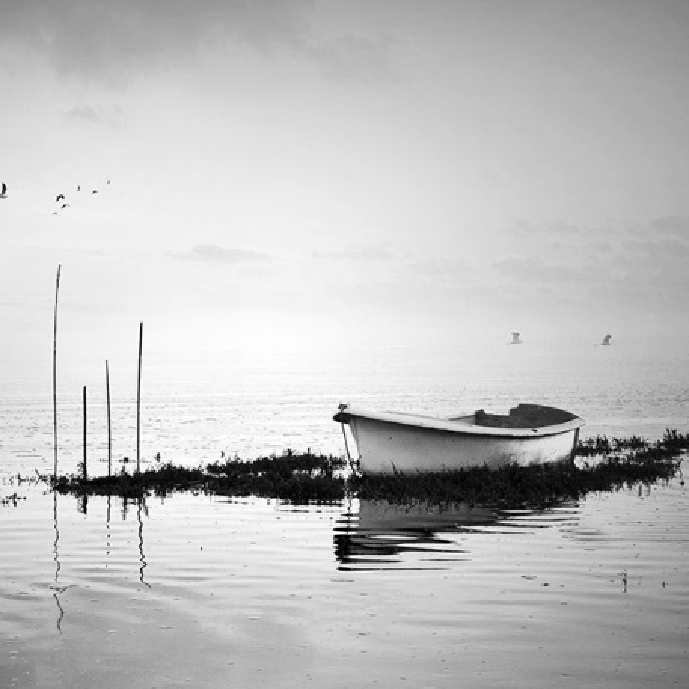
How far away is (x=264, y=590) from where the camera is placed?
15069 mm

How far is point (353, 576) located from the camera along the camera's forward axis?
16044 millimetres

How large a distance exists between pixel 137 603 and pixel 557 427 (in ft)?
66.7

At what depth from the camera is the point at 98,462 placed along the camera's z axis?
35783mm

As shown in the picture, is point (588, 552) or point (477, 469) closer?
point (588, 552)

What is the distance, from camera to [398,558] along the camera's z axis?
17.6 meters

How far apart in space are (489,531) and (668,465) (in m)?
14.7

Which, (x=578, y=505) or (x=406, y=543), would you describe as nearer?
(x=406, y=543)

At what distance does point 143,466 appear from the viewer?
34.3 meters

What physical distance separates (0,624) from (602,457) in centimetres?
2895

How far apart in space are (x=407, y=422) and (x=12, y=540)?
1209cm

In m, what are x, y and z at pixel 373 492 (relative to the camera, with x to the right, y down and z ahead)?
(0.78, 4.18, 25.67)

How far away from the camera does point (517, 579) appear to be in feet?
51.8

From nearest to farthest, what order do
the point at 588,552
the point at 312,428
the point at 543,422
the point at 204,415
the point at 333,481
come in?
1. the point at 588,552
2. the point at 333,481
3. the point at 543,422
4. the point at 312,428
5. the point at 204,415

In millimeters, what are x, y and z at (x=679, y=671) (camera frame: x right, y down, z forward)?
(3941, 3888, 11119)

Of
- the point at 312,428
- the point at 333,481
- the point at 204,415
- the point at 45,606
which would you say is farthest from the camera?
the point at 204,415

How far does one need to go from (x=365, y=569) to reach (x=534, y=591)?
3.16 m

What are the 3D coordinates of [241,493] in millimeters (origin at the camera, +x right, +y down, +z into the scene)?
(-3058, 4466, 26822)

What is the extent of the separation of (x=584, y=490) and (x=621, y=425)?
3173 cm

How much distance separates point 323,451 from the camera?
4204 cm

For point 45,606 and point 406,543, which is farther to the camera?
point 406,543

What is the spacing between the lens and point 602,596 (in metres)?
14.8

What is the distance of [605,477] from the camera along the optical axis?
28942 millimetres
